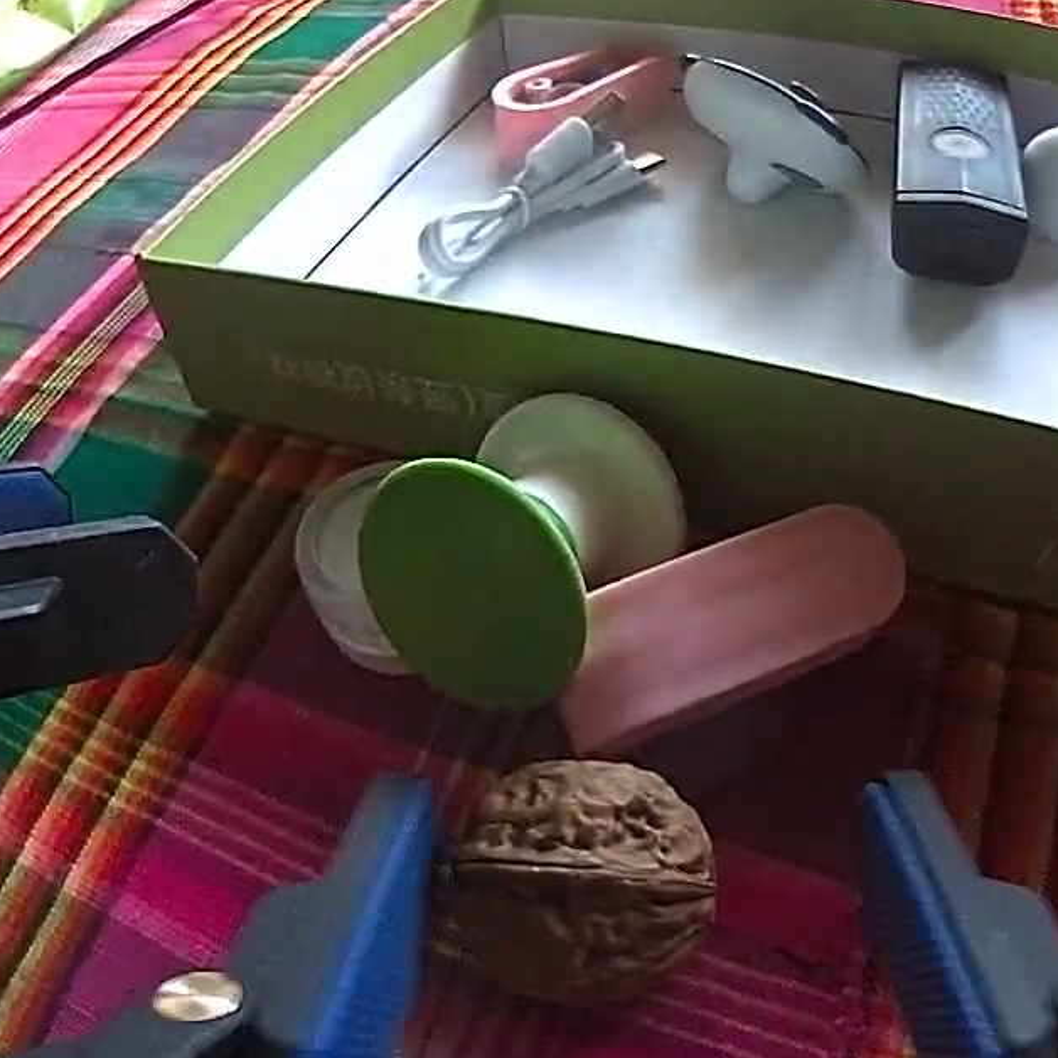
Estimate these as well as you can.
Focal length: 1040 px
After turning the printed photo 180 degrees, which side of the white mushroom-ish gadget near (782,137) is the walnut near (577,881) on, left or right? Right.
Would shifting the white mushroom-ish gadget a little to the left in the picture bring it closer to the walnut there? Yes.
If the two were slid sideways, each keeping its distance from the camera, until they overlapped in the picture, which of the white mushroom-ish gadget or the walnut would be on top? The walnut.
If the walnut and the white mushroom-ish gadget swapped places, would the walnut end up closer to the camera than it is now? No.
